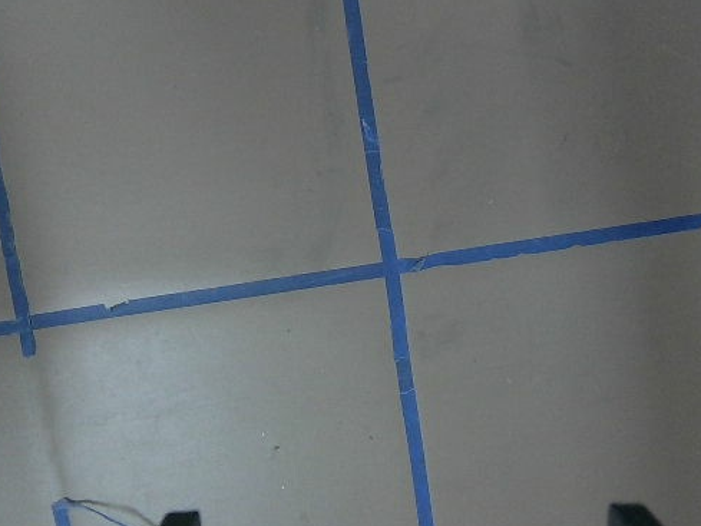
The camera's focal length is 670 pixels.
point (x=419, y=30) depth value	43.0 centimetres.
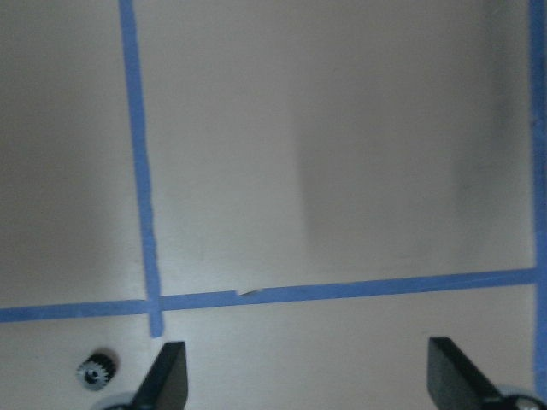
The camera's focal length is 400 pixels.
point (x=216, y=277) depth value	25.8 centimetres.
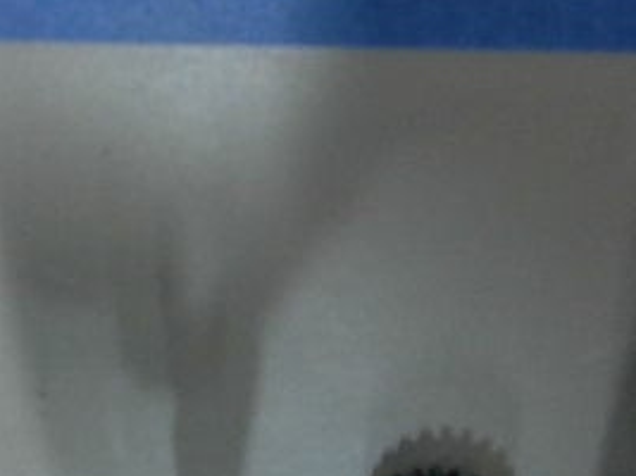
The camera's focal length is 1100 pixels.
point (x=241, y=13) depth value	13.6 centimetres.
